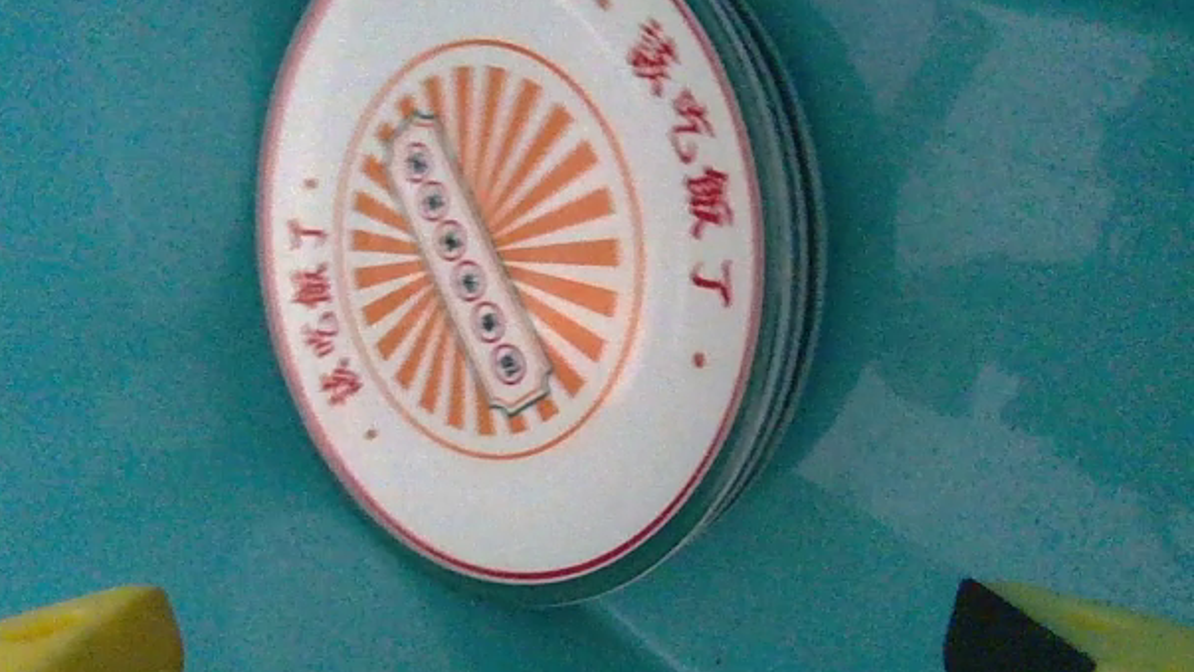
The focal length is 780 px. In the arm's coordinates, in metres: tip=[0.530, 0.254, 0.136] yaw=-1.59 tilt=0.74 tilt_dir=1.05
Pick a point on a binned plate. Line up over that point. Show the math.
Binned plate: at (509, 215)
Going straight down, the gripper lands at: (861, 436)
Gap right in the picture ≈ -0.081 m
Gap up in the picture ≈ 0.051 m
Picture right, in the arm's axes = (cos(yaw), sin(yaw)) = (cos(-1.59), sin(-1.59)) = (-0.019, -1.000)
Picture up, in the arm's axes = (-sin(yaw), cos(yaw)) = (1.000, -0.019)
Move = gap right * picture right + gap up * picture up = -0.081 * (-0.019, -1.000) + 0.051 * (1.000, -0.019) = (0.053, 0.080) m
Goal = tip + move = (0.530, 0.254) + (0.053, 0.080) = (0.583, 0.334) m
Distance to move = sqrt(0.053^2 + 0.080^2) = 0.096 m
Already lined up (within 0.02 m)? 0.096 >= 0.02, so no
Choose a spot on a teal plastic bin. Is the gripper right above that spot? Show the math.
Teal plastic bin: at (981, 16)
Going straight down, the gripper lands at: (861, 436)
Gap right in the picture ≈ 0.020 m
Gap up in the picture ≈ 0.087 m
Picture right, in the arm's axes = (cos(yaw), sin(yaw)) = (cos(-1.59), sin(-1.59)) = (-0.019, -1.000)
Picture up, in the arm's axes = (-sin(yaw), cos(yaw)) = (1.000, -0.019)
Move = gap right * picture right + gap up * picture up = 0.020 * (-0.019, -1.000) + 0.087 * (1.000, -0.019) = (0.087, -0.022) m
Goal = tip + move = (0.530, 0.254) + (0.087, -0.022) = (0.617, 0.232) m
Distance to move = sqrt(0.087^2 + (-0.022)^2) = 0.090 m
Lined up (within 0.02 m)? 0.090 >= 0.02, so no
